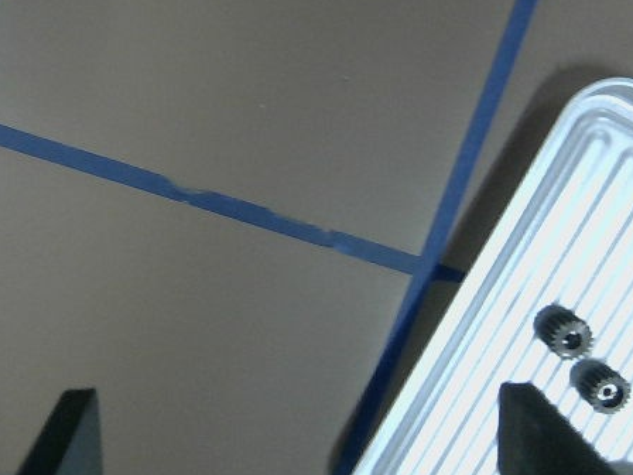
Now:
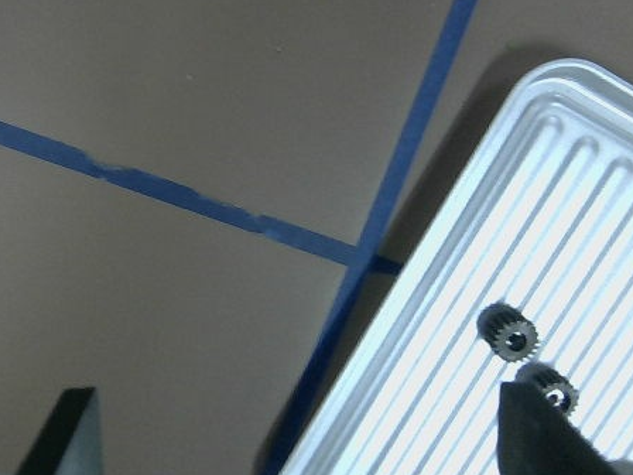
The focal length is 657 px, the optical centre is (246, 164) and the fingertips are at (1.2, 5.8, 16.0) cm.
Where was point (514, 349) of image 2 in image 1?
[570, 347]
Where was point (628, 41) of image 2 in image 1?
out of view
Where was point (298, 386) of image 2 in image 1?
[368, 389]
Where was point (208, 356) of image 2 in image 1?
[283, 363]
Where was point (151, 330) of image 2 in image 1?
[230, 340]
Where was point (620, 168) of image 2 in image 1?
out of view
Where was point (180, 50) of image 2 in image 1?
[253, 82]
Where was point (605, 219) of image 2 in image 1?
out of view
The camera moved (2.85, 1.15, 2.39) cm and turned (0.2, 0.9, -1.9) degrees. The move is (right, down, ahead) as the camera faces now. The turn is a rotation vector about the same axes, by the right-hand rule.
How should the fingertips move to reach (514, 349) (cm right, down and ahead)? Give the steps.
Same point in image 1: (570, 347)
Lens distortion: small
Without the rotation = (570, 347) rotated by (-0.2, -0.9, 1.9) degrees = (551, 358)
Shift in x = 551 - 514 = 37 px
Pixels from centre = 551 - 246 = 305 px
Depth = (focal length * move right - pixels from centre * move ahead) / shift = (657 * 2.85 - 305 * 2.39) / 37 = (1872.45 - 728.95) / 37 = 1143.5 / 37 = 30.9 cm
Right of the camera = (x - centre x) * depth / focal length = (514 - 246) * 30.9 / 657 = 12.6 cm
Down from the camera = (y - centre y) * depth / focal length = (349 - 164) * 30.9 / 657 = 8.7 cm
Offset = (right, down, depth) - fingertips = (12.6, 8.7, 30.9) - (1.2, 5.8, 16.0) = (11.4, 2.9, 14.9) cm
Would closing now pinch that exact spot? no
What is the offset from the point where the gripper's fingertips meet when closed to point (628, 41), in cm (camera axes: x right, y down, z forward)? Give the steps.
Same point in image 1: out of view, so can't triangulate
Depth by eye ~ 28.9 cm
Right of the camera = (x - centre x) * depth / focal length = (628 - 246) * 28.9 / 657 = 16.8 cm
Down from the camera = (y - centre y) * depth / focal length = (41 - 164) * 28.9 / 657 = -5.4 cm
Offset = (right, down, depth) - fingertips = (16.8, -5.4, 28.9) - (1.2, 5.8, 16.0) = (15.6, -11.2, 12.9) cm
Would closing now pinch that exact spot? no
